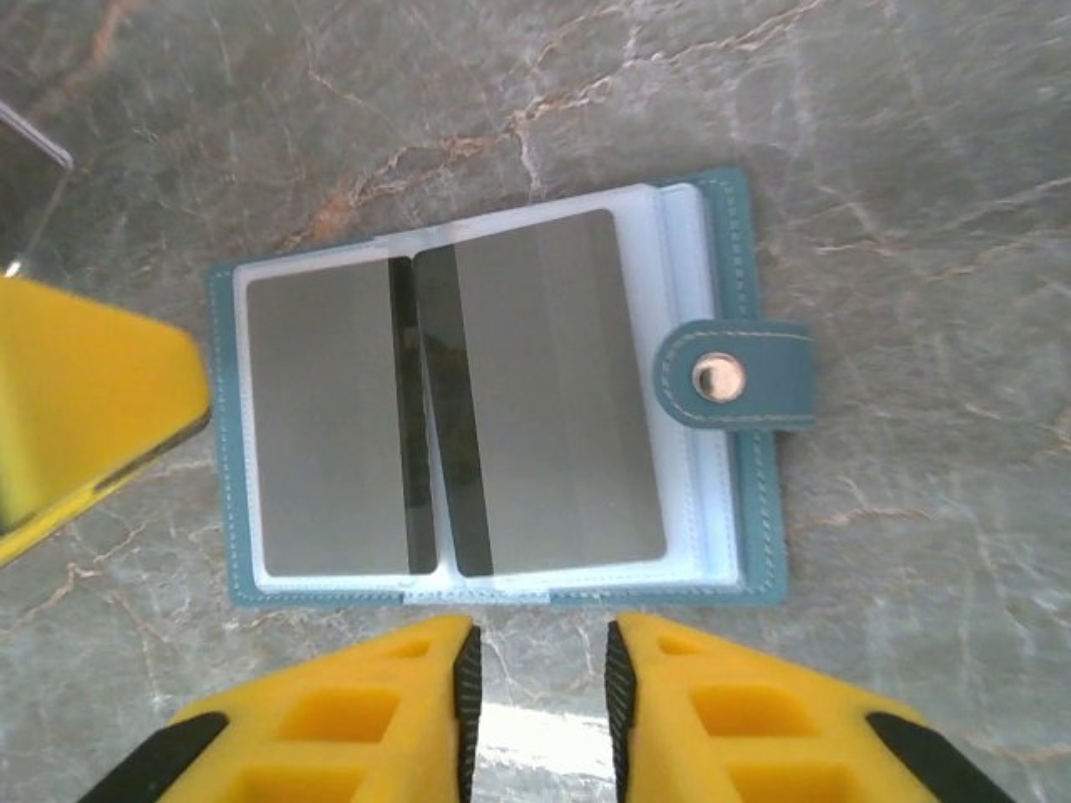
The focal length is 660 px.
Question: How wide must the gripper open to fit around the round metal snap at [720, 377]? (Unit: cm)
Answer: 1.0

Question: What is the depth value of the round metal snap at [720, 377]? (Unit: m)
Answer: 0.128

